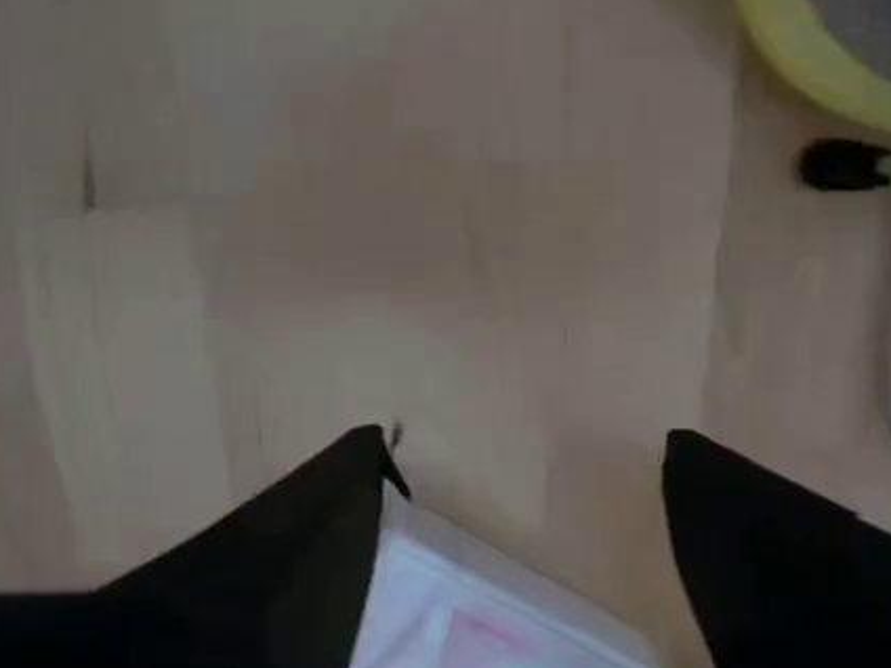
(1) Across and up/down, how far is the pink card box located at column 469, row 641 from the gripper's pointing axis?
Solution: It's 0.9 cm left and 7.1 cm down.
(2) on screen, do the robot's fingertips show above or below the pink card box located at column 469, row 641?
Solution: The robot's fingertips appear above the pink card box located at column 469, row 641 in the image.
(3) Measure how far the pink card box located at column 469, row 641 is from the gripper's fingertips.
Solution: It measures 7.9 cm.
